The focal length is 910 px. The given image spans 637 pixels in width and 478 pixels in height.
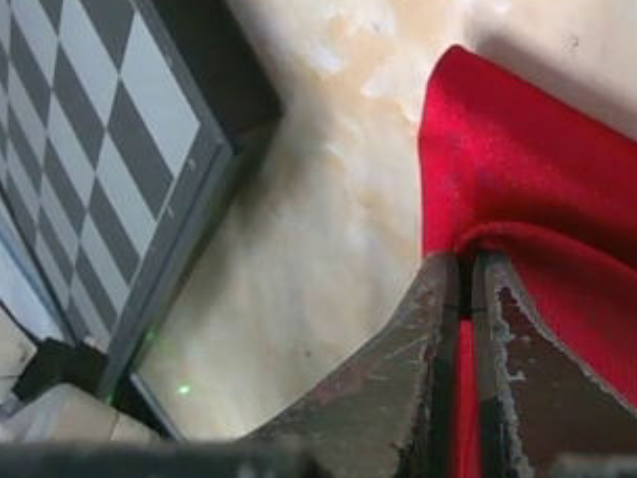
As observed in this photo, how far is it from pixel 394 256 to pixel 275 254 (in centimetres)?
7.2

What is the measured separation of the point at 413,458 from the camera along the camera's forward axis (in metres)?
0.073

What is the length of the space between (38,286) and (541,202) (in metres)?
0.479

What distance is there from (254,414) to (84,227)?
0.330 ft

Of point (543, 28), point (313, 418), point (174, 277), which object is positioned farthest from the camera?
point (174, 277)

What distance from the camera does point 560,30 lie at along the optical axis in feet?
0.461

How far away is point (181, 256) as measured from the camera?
0.960ft

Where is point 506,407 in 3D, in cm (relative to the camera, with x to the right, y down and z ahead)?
(1.8, 1.6, 8.5)

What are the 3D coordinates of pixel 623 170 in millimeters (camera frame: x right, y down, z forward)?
(47, -10, 133)

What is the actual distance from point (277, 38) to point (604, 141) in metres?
0.112

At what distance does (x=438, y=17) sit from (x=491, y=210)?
38 mm

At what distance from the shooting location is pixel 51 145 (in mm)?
378

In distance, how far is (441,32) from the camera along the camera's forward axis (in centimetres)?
16.8

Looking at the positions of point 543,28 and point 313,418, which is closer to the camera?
point 313,418

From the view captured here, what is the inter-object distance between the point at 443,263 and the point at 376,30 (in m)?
0.071

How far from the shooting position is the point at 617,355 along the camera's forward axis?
5.45 inches

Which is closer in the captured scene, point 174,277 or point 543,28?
point 543,28

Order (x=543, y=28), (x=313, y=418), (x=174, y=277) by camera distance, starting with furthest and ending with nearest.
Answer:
1. (x=174, y=277)
2. (x=543, y=28)
3. (x=313, y=418)

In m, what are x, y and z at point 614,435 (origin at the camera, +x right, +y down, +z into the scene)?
(0.025, 0.017, 0.076)

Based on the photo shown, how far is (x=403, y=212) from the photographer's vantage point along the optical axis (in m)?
0.208

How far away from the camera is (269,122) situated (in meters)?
0.237

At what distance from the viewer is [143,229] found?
0.315 m
